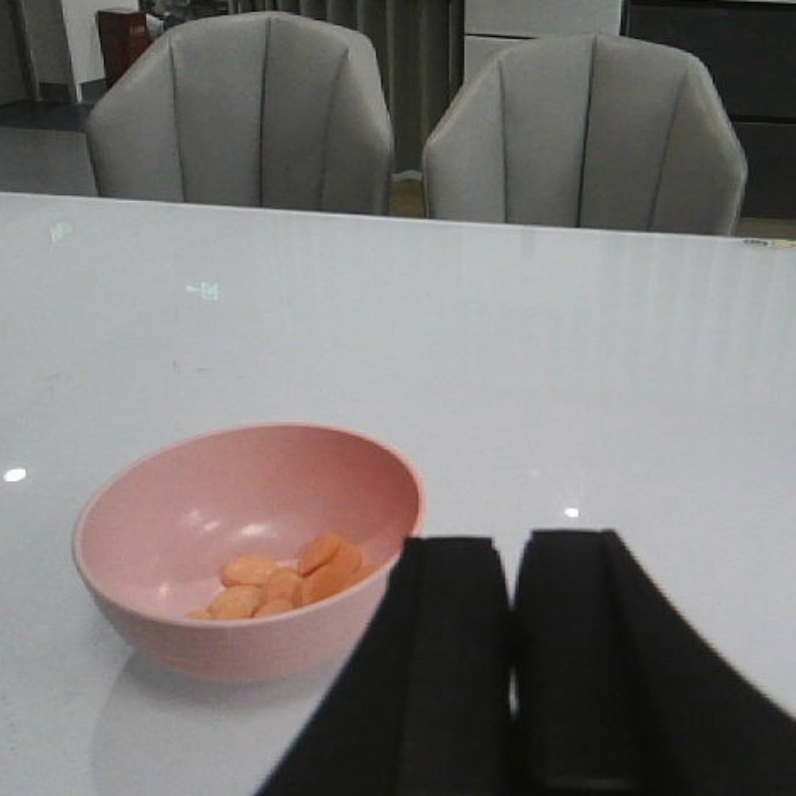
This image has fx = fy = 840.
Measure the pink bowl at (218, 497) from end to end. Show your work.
Physical size ≈ 12.5 cm
Edge pixels: (98, 604), (422, 496)
Apparent size = √((422 − 98)² + (604 − 496)²) = 342 px
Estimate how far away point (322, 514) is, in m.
0.395
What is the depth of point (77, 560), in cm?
30.0
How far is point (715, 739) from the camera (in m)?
0.072
